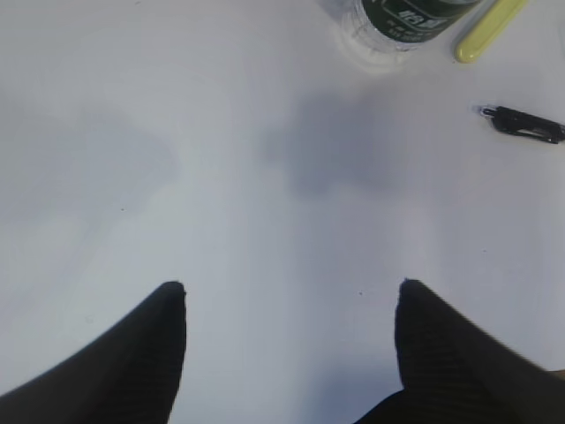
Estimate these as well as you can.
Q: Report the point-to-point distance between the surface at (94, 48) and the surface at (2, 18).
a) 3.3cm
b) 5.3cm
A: b
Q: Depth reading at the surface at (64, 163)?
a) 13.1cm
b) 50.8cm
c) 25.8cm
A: c
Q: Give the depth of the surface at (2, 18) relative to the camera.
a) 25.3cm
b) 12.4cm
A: a
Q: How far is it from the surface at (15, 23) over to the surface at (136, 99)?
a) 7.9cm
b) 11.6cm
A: a
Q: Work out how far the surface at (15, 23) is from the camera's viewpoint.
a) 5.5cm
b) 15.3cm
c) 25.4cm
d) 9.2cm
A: c
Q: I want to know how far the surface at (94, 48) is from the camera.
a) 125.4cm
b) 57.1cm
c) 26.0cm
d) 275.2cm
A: c
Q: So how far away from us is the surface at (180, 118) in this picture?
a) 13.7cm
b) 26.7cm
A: b
